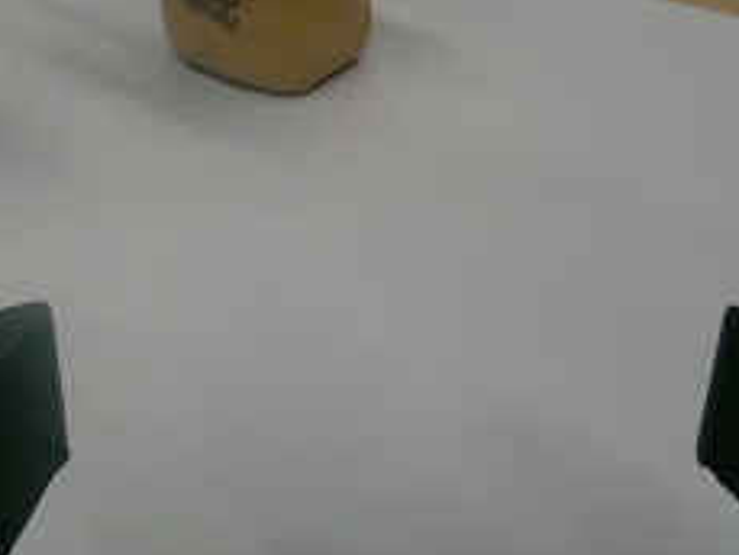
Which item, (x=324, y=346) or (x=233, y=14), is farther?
(x=233, y=14)

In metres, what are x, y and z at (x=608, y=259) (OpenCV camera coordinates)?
(0.069, -0.005, 0.211)

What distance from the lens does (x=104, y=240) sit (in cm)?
20.5

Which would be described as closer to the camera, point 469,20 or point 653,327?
point 653,327

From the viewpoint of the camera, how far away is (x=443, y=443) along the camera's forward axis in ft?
0.520

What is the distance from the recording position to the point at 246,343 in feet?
0.583

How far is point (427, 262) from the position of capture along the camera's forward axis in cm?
20.6

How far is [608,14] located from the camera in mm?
352

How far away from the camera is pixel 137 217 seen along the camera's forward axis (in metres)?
0.214

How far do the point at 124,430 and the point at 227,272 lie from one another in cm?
5.8

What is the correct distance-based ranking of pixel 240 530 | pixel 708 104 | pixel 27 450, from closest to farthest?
1. pixel 27 450
2. pixel 240 530
3. pixel 708 104

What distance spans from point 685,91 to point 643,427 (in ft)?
0.591

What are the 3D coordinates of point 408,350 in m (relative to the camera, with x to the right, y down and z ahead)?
(0.010, 0.019, 0.180)

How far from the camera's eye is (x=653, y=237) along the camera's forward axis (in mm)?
221

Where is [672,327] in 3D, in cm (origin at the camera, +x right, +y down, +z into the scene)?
(8.0, 1.4, 19.2)

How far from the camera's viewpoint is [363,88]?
0.284 metres

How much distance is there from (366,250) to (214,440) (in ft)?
0.254

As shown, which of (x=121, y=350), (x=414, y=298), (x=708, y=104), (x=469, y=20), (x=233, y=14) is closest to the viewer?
(x=121, y=350)

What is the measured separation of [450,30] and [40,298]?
0.226 m

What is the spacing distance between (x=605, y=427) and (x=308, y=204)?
111 millimetres

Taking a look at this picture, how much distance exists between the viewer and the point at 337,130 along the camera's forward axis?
259mm

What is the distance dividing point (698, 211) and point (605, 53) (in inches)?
4.57

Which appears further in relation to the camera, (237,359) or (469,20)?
(469,20)
